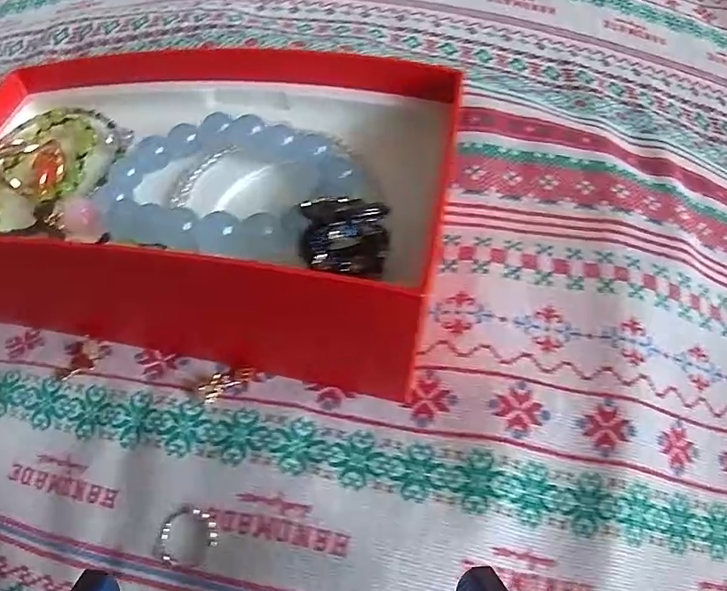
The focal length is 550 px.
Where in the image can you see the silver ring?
[188,536]

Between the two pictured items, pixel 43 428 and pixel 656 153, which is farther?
pixel 656 153

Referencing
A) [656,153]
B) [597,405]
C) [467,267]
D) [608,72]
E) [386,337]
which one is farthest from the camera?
[608,72]

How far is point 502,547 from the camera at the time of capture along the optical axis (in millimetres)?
133

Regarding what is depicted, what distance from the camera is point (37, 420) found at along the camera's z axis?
0.153 meters

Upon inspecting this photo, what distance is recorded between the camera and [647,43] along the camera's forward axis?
0.909 feet

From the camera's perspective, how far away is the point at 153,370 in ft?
0.538

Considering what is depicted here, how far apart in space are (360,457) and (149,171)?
11.1 centimetres

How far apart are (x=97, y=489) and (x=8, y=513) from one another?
0.109 ft

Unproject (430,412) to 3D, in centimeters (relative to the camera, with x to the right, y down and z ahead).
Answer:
(2.0, 3.4, 15.8)

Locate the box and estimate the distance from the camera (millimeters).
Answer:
[197, 305], 139 millimeters

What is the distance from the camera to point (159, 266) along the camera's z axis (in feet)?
0.413

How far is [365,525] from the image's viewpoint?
136 mm

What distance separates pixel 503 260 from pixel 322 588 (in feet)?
0.398

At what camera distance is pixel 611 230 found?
19.1 cm

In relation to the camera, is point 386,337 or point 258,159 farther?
point 258,159

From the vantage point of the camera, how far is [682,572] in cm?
12.9

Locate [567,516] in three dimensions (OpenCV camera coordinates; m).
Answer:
(0.060, 0.059, 0.139)

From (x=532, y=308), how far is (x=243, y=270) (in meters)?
0.100
